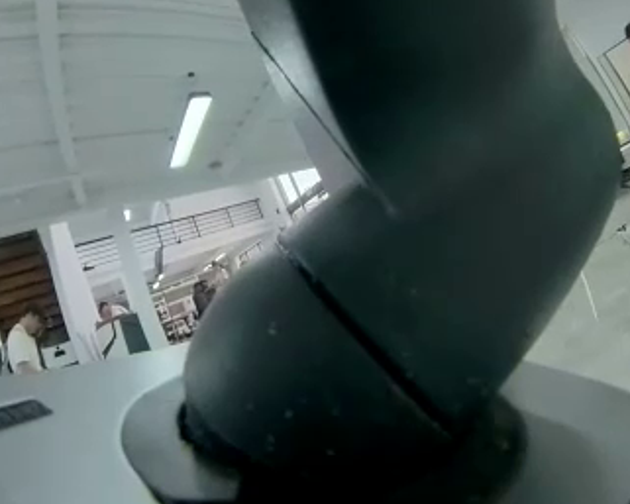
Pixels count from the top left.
The z-distance from the camera to pixel (106,24) is one hundred thirty-four centimetres.
Between pixel (110,50) and pixel (89,106), the one lying at greater depth is pixel (89,106).
Behind pixel (157,12), at a greater camera distance, sits pixel (101,85), by forty centimetres.
Pixel (181,99) has a depth from the camera of two hundred forty-four centimetres.
Seen from the camera, pixel (167,24) lies at a depth of one hundred fifty-six centimetres.
Pixel (89,106) lies at a distance from pixel (157,12) of about one hundred eleven centimetres.
